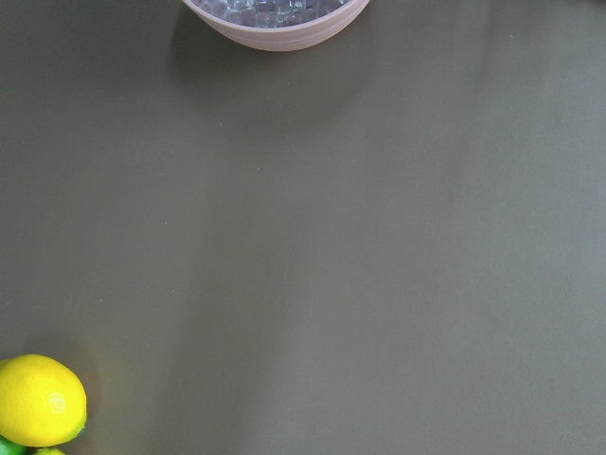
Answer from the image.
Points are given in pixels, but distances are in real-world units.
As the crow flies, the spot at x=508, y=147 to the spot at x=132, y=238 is 36.1 cm.
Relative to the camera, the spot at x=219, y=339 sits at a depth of 40.0 cm.
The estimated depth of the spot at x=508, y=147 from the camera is 39.9 cm.
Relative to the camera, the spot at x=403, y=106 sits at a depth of 41.2 cm.
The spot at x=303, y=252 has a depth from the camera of 40.3 cm.
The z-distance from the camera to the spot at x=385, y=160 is 40.7 cm.
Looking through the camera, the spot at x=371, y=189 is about 40.5 cm away.
